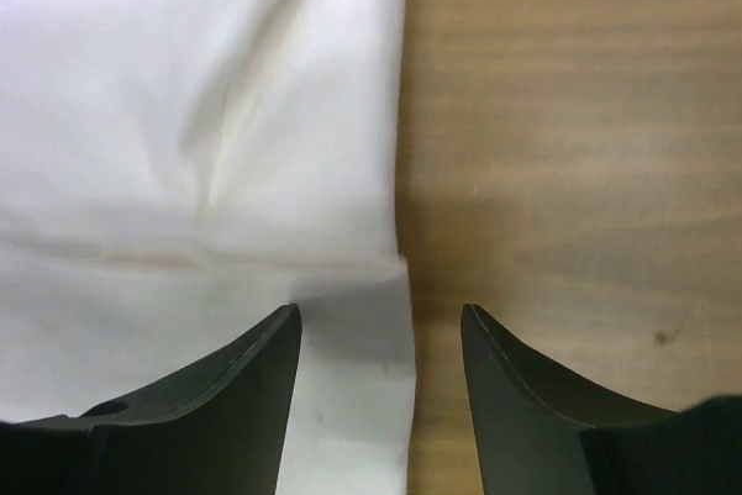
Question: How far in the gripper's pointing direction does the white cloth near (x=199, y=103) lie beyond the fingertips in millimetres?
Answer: Around 75 mm forward.

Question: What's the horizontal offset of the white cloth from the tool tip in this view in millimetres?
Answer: Roughly 66 mm to the left for the white cloth.

